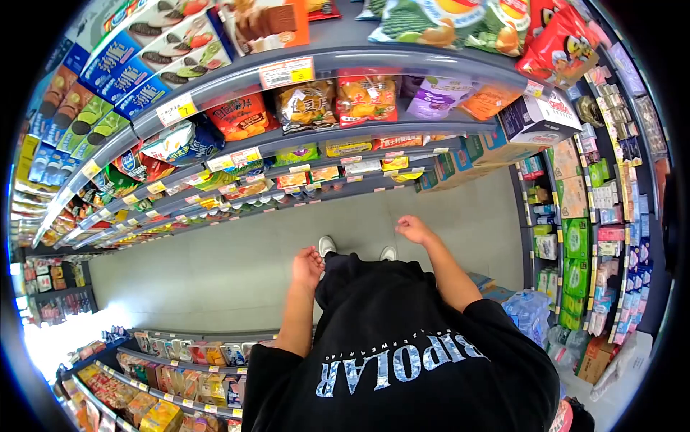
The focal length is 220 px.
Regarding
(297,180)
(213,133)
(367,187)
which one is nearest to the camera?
(213,133)

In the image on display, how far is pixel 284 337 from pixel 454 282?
40.5cm

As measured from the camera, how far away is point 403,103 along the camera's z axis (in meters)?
0.523

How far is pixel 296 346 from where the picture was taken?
1.395 feet

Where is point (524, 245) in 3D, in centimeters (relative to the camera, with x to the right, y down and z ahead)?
(161.8, 20.3, 147.4)

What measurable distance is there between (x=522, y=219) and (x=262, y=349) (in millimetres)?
2069

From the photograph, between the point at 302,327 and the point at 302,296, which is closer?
the point at 302,327

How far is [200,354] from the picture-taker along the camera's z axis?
43.38 inches

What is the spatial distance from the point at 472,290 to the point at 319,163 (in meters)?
0.624

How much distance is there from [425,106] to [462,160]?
1.596 ft

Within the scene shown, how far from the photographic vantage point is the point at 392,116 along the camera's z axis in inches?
19.35

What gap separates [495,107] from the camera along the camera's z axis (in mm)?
441

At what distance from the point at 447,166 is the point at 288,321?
0.951 metres

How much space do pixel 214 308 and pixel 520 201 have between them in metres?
2.693

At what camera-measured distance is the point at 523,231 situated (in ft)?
4.825

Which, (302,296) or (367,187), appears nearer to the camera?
(302,296)

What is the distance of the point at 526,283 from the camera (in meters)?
1.469

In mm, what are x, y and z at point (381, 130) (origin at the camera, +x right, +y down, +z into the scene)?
(119, -293, 651)

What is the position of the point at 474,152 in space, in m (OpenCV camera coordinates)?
(0.520, -0.280, 0.734)

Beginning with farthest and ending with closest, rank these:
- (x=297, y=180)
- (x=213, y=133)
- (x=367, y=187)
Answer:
(x=367, y=187) > (x=297, y=180) > (x=213, y=133)

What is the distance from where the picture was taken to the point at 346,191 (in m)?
1.319

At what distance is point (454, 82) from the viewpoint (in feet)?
1.172
